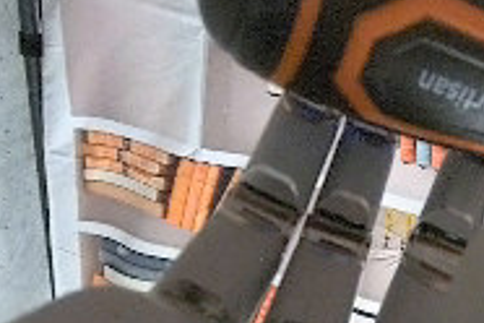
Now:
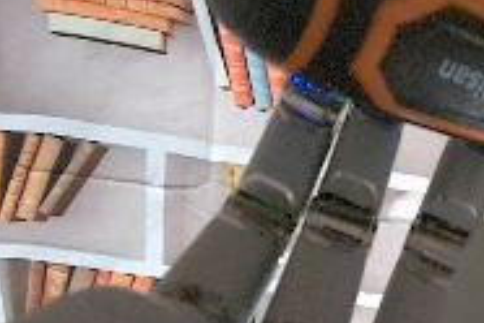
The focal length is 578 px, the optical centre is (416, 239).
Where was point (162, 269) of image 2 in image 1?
hidden
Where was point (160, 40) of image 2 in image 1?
hidden
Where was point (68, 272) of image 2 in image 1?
hidden
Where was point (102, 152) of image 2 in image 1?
hidden
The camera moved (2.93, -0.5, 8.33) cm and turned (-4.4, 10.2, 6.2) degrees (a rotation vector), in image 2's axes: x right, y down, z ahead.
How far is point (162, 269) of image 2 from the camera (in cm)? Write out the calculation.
In image 1: hidden, so can't triangulate
Estimated depth ≈ 64.0 cm
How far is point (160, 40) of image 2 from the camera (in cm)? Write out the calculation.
In image 1: hidden, so can't triangulate
Estimated depth ≈ 53.2 cm
